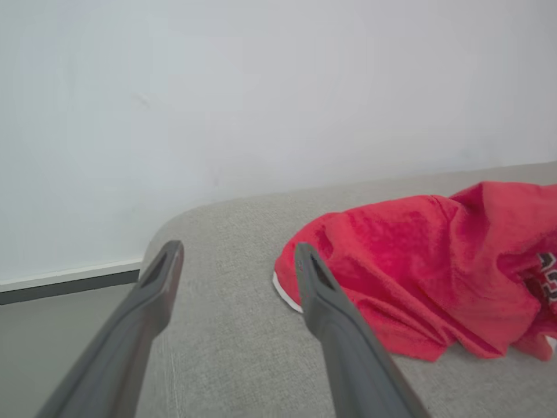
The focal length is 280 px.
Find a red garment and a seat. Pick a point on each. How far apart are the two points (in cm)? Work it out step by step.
Red garment: at (422, 273), depth ≈ 19.2 cm
Seat: at (230, 325), depth ≈ 22.8 cm
Difference across the image ≈ 14.1 cm
Depth difference = 22.8 − 19.2 = 3.6 cm
Total distance = √(difference across the image² + depth difference²) = √(14.1² + 3.6²) = 14.6 cm
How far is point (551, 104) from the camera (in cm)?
76.7
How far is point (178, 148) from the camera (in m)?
0.57
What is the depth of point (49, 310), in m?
0.66
